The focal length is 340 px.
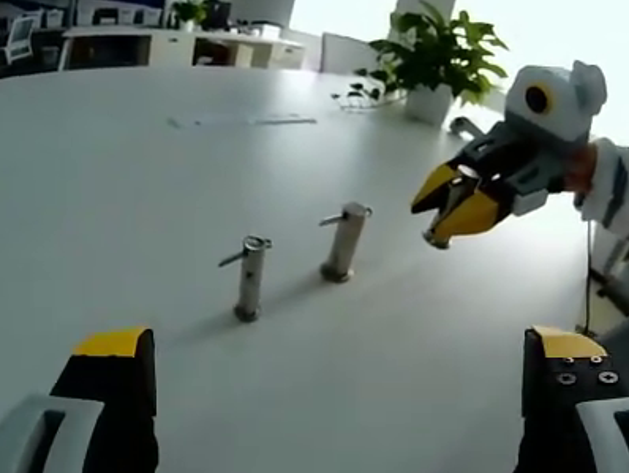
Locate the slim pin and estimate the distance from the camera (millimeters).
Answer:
[248,279], 203 millimeters

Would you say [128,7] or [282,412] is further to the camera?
[128,7]

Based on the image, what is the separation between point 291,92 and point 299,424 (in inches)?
33.38

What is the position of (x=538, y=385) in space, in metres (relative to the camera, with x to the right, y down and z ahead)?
(0.061, 0.045, 0.073)

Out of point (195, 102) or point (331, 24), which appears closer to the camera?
point (195, 102)

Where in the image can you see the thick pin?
[345,241]

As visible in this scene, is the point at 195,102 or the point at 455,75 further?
the point at 455,75

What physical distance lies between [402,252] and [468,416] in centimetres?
18.3

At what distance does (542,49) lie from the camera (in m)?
1.740

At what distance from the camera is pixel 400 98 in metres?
1.006

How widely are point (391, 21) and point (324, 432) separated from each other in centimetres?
101.7

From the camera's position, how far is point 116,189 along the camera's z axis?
311mm

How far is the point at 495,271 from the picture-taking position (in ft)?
1.085

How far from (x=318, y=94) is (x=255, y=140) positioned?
48.6cm

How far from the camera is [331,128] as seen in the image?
0.628 m

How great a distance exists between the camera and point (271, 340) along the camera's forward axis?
21.5 centimetres

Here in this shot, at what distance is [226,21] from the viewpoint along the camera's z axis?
3.097m

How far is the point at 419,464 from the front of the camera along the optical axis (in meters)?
0.154

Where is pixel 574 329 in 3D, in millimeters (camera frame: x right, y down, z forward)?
(263, 108, 261)
